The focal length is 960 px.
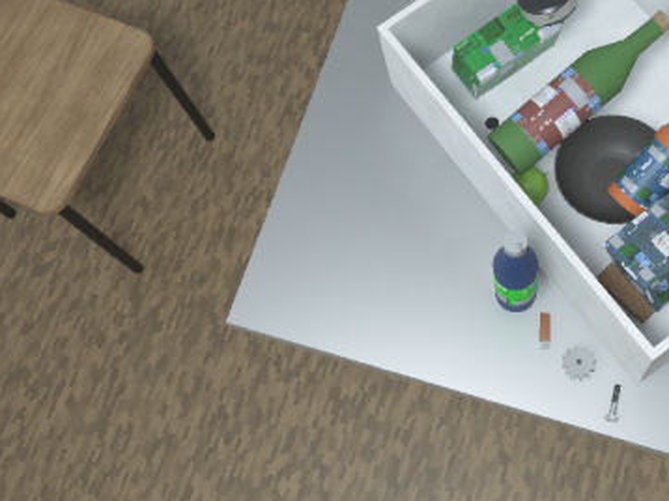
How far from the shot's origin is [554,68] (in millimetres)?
1481

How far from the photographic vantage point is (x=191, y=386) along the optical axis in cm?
227.5

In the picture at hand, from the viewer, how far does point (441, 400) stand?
84.85 inches

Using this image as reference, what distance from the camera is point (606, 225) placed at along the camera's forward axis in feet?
4.549

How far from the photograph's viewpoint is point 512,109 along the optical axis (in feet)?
4.829

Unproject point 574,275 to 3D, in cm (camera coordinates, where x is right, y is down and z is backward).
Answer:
(31.4, 3.3, -123.6)

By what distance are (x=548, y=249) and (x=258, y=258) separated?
1.469ft

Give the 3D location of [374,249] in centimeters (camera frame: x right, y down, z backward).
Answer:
(6.1, -0.1, -144.4)

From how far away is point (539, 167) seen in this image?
4.705 feet

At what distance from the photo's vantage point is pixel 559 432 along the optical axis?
6.840 ft

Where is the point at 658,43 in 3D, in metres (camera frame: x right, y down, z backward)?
(0.506, -0.323, -1.462)

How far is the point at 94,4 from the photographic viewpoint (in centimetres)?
266.8

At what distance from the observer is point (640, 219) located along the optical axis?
128.2 cm
